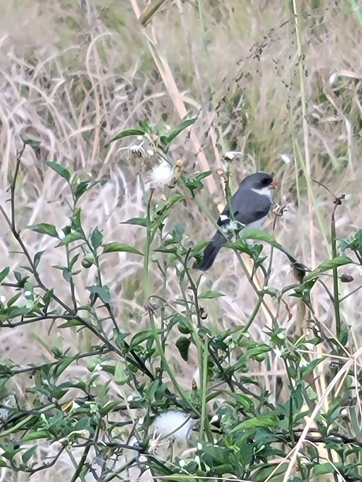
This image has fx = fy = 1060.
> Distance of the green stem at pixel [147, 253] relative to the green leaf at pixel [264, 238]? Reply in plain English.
distance from the green leaf at pixel [264, 238] to the green stem at pixel [147, 253] is roughly 9.5 cm
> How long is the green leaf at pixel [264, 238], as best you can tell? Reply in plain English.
The maximum extent of the green leaf at pixel [264, 238] is roughly 5.0 cm.
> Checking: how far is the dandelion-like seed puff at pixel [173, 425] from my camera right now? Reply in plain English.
The range from the camera to the dandelion-like seed puff at pixel [173, 425] is 87.9 cm.
